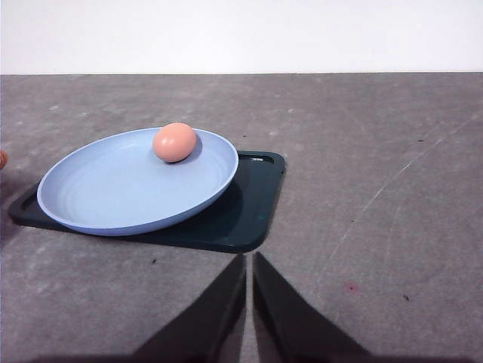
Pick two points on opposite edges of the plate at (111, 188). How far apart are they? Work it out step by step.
Actual size ≈ 18.8 cm
Edges: (38, 201), (237, 162)
Size in the image = √((237 − 38)² + (201 − 162)²) = 203 px
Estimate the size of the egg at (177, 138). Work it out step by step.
Actual size ≈ 5.2 cm
Edges: (159, 157), (190, 126)
Size in the image = √((190 − 159)² + (157 − 126)²) = 44 px
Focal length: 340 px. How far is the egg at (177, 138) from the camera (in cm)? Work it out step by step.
Distance = focal length × actual size ÷ size in the image = 340 × 5.2 ÷ 44 = 40.2 cm
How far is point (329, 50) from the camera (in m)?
0.669
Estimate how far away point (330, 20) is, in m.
0.640
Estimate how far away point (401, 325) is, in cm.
22.7
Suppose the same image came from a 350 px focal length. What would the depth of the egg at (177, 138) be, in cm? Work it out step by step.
Distance = focal length × actual size ÷ size in the image = 350 × 5.2 ÷ 44 = 41.4 cm
